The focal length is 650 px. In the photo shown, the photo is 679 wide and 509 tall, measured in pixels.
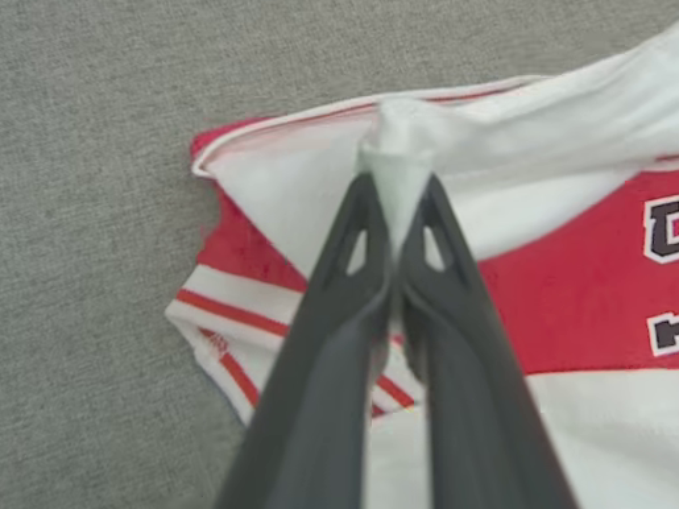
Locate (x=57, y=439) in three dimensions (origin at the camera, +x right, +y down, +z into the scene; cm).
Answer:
(-7.6, 4.9, 18.6)

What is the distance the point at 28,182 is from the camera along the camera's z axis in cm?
19.3

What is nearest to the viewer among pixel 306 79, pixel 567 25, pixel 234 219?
pixel 234 219

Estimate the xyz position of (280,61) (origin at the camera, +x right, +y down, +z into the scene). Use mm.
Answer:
(-20, -65, 211)

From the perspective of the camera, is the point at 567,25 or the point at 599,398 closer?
the point at 599,398

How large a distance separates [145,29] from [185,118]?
34 mm

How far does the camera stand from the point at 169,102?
20.2cm

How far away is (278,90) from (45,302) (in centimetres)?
9.4

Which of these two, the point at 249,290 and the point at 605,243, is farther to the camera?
the point at 605,243

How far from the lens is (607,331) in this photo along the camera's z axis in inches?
8.44

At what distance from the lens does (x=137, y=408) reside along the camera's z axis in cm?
19.0

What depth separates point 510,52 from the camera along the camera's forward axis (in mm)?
226

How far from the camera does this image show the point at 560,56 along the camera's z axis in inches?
9.04

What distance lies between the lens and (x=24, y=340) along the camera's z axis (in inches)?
7.37

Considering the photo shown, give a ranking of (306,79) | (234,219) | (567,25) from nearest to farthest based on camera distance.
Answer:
(234,219) < (306,79) < (567,25)

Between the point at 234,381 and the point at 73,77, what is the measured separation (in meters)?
0.106

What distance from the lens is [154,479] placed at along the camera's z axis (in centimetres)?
18.9

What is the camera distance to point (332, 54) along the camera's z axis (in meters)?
0.214

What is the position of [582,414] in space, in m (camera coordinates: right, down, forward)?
(0.074, 0.048, 0.201)

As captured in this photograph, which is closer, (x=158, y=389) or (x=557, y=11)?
(x=158, y=389)

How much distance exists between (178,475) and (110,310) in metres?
0.049

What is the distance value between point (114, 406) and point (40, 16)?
0.123m

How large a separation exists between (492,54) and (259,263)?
4.49 inches
